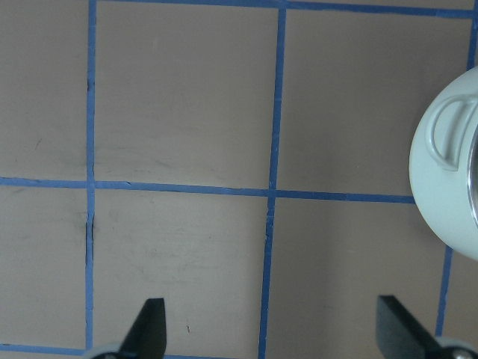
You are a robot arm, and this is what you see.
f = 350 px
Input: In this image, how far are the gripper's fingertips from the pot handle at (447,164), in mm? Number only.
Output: 274
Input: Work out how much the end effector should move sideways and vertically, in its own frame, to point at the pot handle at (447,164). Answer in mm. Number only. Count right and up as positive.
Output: (192, 54)
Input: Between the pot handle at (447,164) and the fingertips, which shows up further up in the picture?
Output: the pot handle at (447,164)
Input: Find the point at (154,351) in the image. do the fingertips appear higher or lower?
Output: higher
